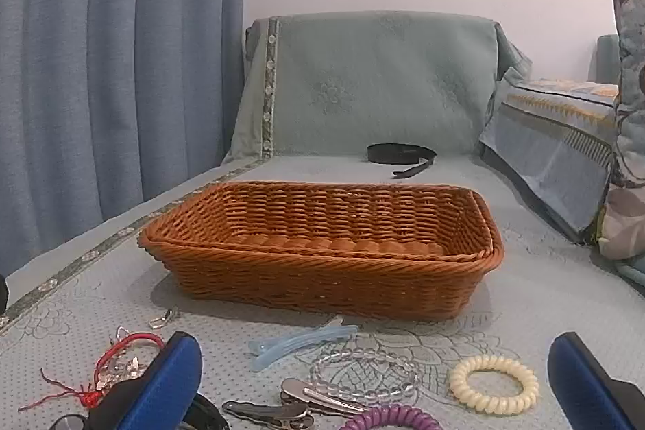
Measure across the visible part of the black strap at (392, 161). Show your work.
Real size ≈ 17.0 cm
Endpoints: (369, 161), (432, 161)
Size in pixels = 432 - 369 = 63 px
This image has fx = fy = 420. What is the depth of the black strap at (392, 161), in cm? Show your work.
Distance = focal length · real size / size in pixels = 420 · 17.0 / 63 = 113.3 cm
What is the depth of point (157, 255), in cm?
29.8
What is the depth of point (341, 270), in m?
0.279
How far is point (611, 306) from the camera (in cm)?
35.1
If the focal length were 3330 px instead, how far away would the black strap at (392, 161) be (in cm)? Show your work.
Distance = focal length · real size / size in pixels = 3330 · 17.0 / 63 = 898.6 cm
